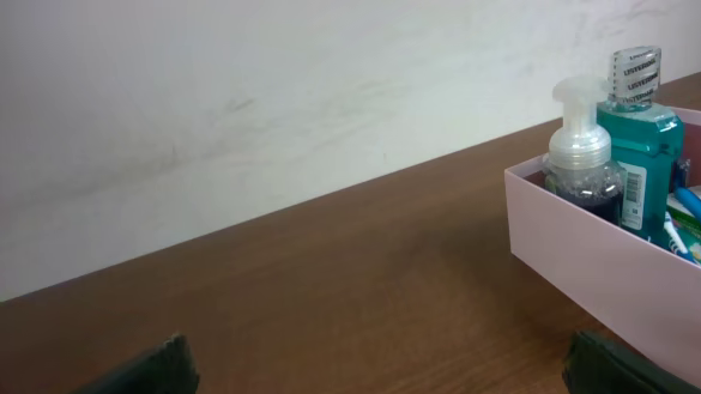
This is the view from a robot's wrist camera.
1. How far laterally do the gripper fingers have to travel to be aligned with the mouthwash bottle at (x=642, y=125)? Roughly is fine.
Right 7 inches.
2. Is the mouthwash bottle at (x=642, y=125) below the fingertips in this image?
No.
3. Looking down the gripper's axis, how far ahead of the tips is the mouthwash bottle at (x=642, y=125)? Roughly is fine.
8 inches.
